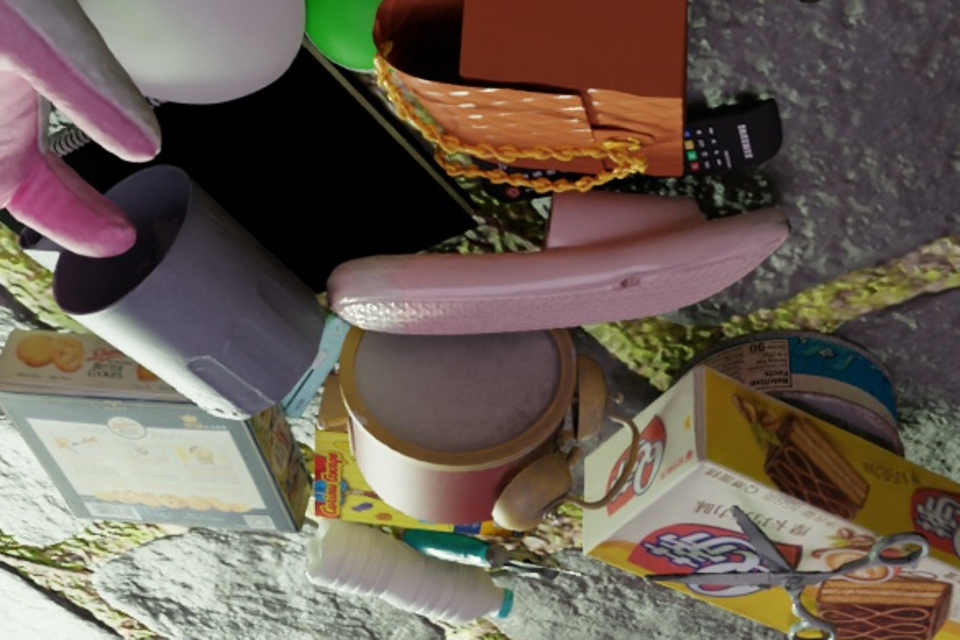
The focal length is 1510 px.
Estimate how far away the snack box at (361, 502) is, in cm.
87.3
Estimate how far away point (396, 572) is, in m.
0.95
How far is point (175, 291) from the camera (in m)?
0.69
